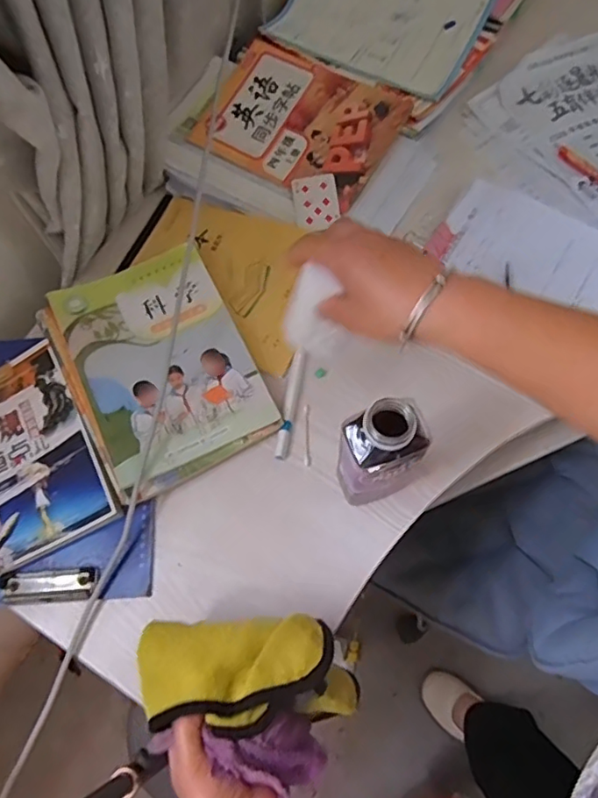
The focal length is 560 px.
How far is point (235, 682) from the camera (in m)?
0.433
